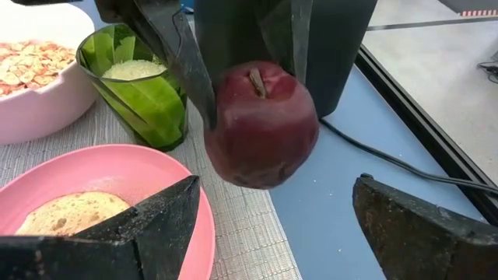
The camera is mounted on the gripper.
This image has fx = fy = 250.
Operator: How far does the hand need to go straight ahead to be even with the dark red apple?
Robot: Around 15 millimeters to go.
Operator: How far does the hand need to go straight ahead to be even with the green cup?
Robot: Around 110 millimeters to go.
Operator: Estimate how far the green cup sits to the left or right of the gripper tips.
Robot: 97 millimeters left or so.
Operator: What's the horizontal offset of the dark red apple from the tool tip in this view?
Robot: For the dark red apple: 6 millimeters left.
